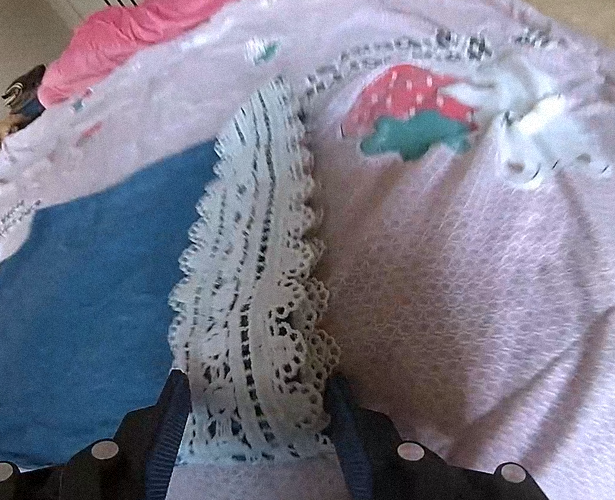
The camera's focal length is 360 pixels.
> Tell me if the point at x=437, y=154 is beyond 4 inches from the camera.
Yes.
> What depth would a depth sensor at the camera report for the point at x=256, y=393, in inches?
4.1 inches.
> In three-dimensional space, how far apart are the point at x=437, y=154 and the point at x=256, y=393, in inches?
4.8 inches.
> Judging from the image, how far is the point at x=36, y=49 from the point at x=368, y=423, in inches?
131.8 inches.
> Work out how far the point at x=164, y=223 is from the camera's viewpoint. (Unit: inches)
7.9 inches.
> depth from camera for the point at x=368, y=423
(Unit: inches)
3.4 inches.
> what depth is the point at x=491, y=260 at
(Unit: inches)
4.7 inches.
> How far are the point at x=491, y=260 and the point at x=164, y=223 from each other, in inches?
6.7 inches.
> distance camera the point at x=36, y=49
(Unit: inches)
78.2 inches.
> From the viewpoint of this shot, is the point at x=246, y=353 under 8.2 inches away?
Yes.
